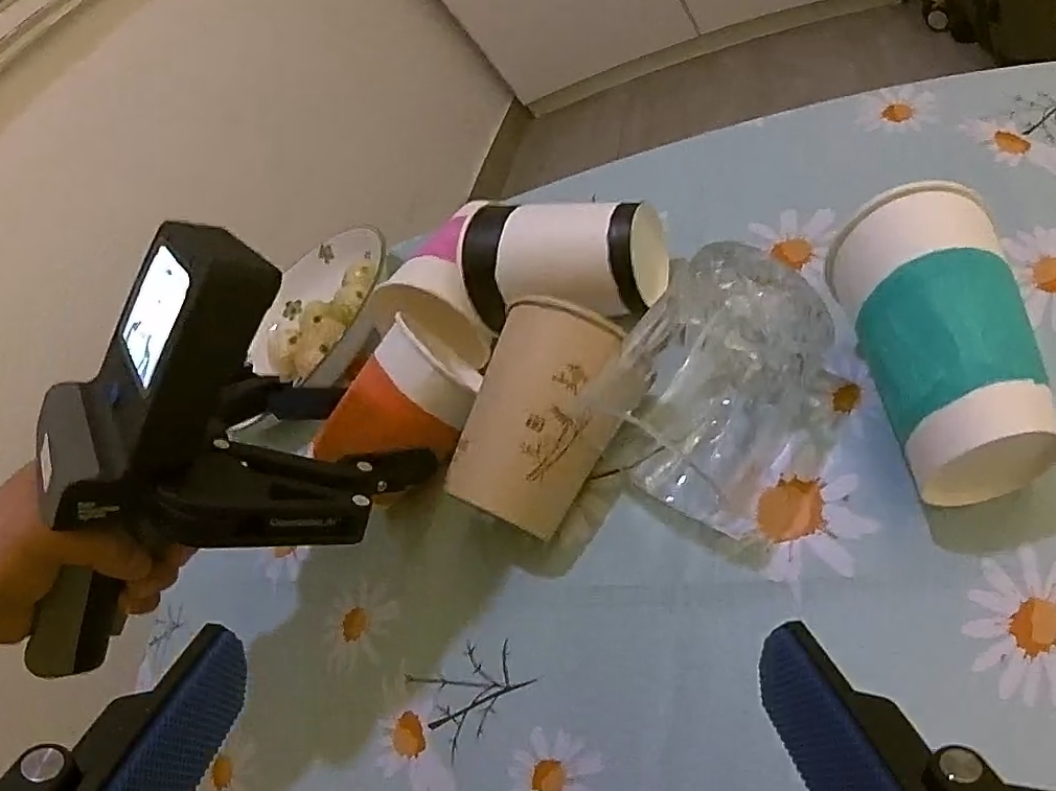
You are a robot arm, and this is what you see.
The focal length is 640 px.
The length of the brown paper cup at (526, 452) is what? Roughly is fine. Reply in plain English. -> My estimate is 9cm.
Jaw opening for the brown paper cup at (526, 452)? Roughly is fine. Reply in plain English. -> Best guess: 6cm.
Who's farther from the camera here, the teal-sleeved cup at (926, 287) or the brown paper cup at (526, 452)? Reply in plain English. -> The brown paper cup is deeper.
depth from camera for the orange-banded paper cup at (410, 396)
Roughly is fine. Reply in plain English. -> Around 31cm.
